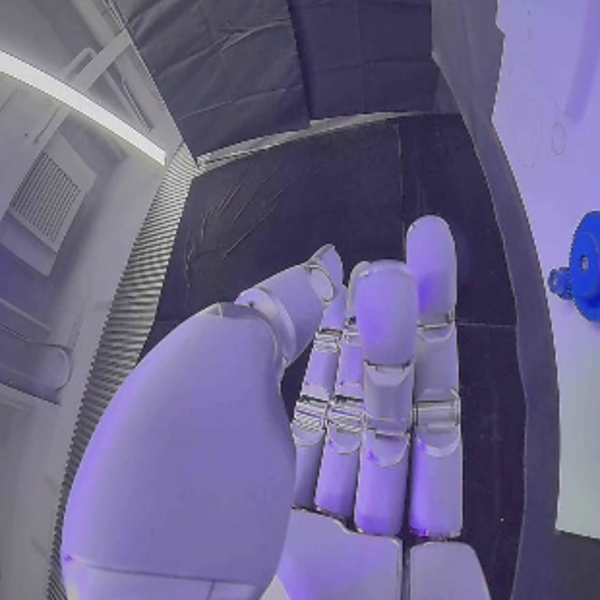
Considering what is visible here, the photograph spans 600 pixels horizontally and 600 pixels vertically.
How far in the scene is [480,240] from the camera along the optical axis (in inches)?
31.04

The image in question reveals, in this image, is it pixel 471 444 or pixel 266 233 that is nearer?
pixel 471 444

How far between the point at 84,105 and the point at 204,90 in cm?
71.6

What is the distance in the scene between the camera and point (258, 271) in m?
0.972

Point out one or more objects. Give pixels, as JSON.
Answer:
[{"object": "blue gear", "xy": [599, 268]}]

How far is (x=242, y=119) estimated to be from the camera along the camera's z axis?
120.8 centimetres

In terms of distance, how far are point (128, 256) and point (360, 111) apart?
138.5 centimetres

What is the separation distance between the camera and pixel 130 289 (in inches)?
47.26

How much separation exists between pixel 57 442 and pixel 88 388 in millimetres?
369

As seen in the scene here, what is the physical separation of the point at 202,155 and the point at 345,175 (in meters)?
0.817

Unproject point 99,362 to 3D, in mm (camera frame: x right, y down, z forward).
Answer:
(-1011, 223, 1067)

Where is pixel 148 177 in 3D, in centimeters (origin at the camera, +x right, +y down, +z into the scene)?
(-106.4, -75.6, 165.8)

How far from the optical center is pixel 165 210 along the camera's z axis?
1385 mm

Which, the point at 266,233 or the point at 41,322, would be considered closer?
the point at 266,233

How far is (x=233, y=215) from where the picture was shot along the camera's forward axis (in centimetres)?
114.9

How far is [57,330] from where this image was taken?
1.287 m

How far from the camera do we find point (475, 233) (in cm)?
80.2
